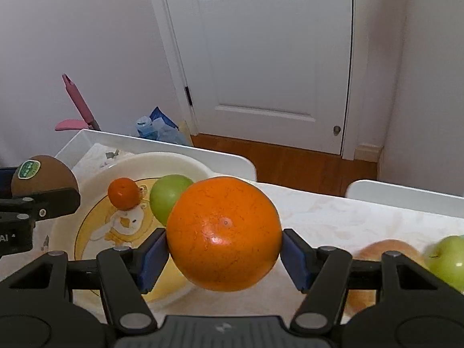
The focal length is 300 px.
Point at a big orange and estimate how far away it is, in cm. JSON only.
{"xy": [223, 233], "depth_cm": 11.6}
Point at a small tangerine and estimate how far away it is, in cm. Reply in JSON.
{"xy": [123, 192], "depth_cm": 31.7}
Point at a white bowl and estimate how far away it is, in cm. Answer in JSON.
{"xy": [196, 167], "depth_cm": 32.9}
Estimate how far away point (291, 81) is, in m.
1.186
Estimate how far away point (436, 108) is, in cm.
48.8
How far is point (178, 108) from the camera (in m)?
1.512
